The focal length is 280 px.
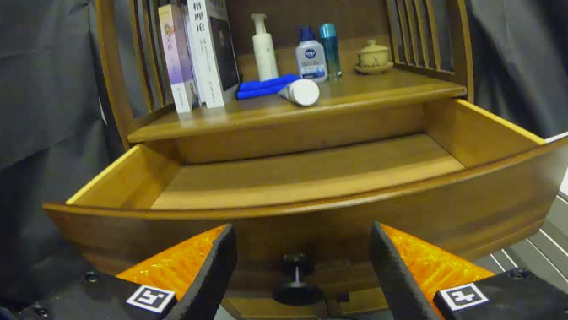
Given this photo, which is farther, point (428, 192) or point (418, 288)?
point (428, 192)

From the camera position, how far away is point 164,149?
466 mm

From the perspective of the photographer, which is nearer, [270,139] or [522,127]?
[270,139]

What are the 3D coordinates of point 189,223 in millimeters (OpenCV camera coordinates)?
(-70, 55, 192)

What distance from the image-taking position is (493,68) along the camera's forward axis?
81.1cm

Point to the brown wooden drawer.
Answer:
(309, 211)

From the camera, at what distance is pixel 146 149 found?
41.1 centimetres

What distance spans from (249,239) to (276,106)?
0.868 feet

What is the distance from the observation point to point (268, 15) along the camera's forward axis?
1.953 feet

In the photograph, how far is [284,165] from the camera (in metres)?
0.471

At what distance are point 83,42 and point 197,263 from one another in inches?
39.90

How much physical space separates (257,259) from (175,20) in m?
0.480

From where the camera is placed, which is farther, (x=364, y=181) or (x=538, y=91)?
(x=538, y=91)

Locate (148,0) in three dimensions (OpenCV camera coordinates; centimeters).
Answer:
(-28.6, -35.0, 41.6)

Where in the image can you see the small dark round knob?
(297,280)

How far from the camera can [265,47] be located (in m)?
0.538

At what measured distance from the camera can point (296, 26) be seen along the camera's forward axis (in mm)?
603

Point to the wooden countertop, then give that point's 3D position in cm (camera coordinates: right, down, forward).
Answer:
(368, 97), at (11.8, -9.9, 36.5)

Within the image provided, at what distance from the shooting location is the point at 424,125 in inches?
18.25

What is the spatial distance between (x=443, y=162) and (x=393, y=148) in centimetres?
10.0

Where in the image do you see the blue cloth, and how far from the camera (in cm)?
(264, 86), 51.8 cm
